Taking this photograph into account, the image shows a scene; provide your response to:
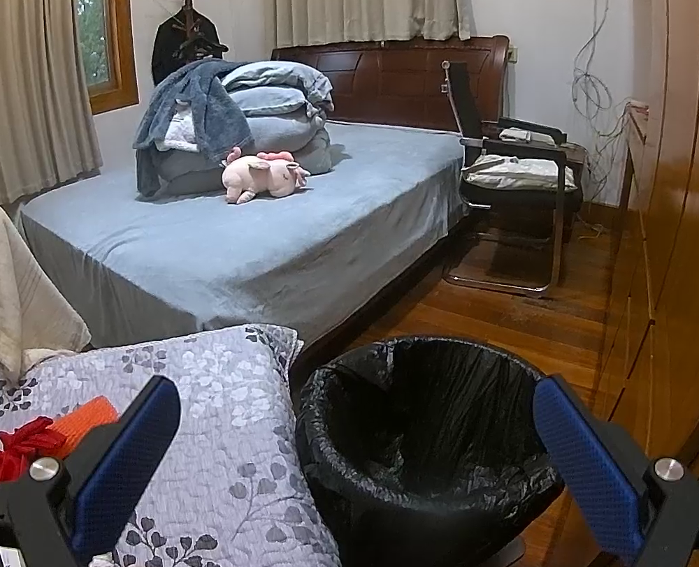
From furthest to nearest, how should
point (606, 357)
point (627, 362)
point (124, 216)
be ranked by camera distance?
point (124, 216)
point (606, 357)
point (627, 362)

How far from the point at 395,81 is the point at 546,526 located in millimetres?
2524

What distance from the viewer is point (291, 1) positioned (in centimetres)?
259.5

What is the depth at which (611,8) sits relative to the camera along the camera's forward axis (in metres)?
1.68

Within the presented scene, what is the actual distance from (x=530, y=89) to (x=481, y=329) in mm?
1541

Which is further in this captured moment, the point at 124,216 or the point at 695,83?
the point at 124,216

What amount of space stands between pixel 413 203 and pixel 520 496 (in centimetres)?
135.9

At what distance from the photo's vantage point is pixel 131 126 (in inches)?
105.13

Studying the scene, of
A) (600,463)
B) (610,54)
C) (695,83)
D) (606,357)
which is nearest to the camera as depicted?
(600,463)

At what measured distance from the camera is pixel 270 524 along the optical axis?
1.361 ft

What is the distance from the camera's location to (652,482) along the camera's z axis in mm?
67

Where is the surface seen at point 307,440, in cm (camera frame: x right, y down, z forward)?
(-5.2, 19.1, 49.7)

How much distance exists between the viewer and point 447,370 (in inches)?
26.07

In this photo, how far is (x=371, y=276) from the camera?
1458mm

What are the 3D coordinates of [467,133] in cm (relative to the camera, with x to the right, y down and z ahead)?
(45.8, -58.0, 154.7)

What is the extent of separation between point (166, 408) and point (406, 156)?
1926mm

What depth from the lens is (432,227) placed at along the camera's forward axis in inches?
70.03

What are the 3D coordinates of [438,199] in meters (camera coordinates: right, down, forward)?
(0.385, -0.363, 1.808)

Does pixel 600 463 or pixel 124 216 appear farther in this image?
pixel 124 216

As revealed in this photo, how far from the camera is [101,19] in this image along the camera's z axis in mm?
2229

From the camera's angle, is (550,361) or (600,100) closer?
(550,361)

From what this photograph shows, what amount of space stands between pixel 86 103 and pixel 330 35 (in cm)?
171.3

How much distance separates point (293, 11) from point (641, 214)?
2.71 m
